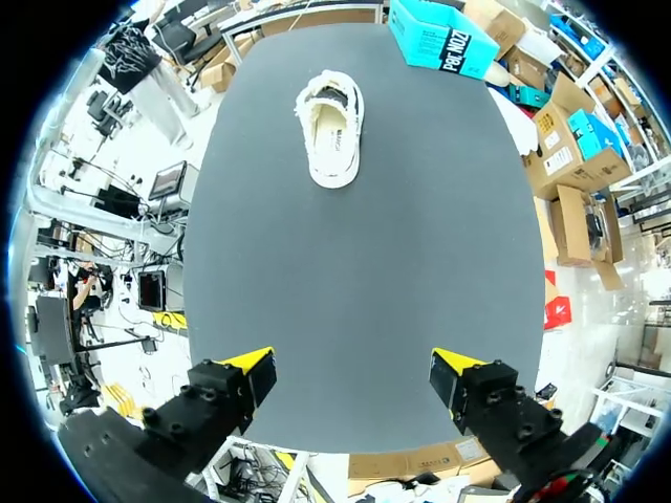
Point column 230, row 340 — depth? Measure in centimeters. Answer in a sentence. The camera sees point column 230, row 340 at a depth of 31.7 cm.
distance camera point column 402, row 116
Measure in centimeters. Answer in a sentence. The depth at point column 402, row 116 is 34.6 cm.
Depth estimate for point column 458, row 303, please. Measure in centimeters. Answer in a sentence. The picture puts point column 458, row 303 at a depth of 31.2 cm.
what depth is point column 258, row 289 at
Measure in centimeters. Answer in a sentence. The distance between the camera and point column 258, row 289 comes out to 32.3 cm.
